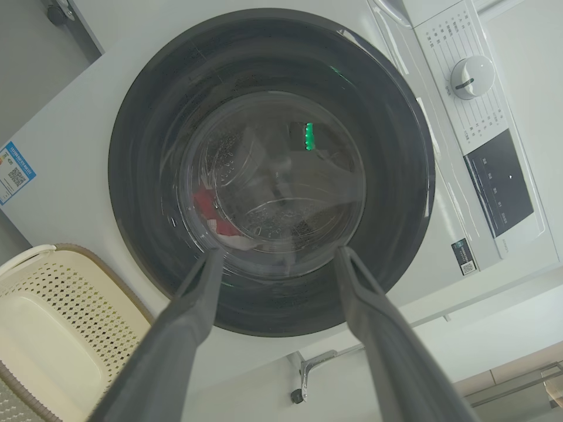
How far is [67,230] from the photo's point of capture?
1.525 ft

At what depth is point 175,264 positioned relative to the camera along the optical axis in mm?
440

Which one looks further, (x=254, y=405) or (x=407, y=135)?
(x=254, y=405)

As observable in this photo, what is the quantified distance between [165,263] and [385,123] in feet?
1.214

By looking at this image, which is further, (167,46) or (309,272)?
(309,272)

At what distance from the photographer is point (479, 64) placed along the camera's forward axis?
37.0 centimetres

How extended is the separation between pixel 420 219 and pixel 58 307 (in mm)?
596

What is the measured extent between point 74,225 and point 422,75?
0.569 metres

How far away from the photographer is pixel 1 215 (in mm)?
468

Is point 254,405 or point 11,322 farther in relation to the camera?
point 254,405

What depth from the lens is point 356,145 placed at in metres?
0.402

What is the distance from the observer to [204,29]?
35.1 cm

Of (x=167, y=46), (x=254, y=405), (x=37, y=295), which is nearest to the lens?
(x=167, y=46)

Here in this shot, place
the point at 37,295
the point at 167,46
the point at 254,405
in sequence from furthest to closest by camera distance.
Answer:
the point at 254,405, the point at 37,295, the point at 167,46

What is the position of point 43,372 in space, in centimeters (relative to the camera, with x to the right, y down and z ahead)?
(-37.3, 25.4, 41.6)

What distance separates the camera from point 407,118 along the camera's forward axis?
0.361 meters

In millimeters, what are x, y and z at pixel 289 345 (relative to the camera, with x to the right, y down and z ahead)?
(16, 241, 505)

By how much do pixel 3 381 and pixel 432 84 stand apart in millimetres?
597

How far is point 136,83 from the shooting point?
1.222 feet

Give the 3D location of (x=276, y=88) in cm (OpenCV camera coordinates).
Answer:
(-0.5, -16.4, 39.3)

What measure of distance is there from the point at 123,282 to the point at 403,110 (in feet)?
1.664

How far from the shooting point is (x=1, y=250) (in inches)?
17.63

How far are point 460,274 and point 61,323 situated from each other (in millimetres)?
667
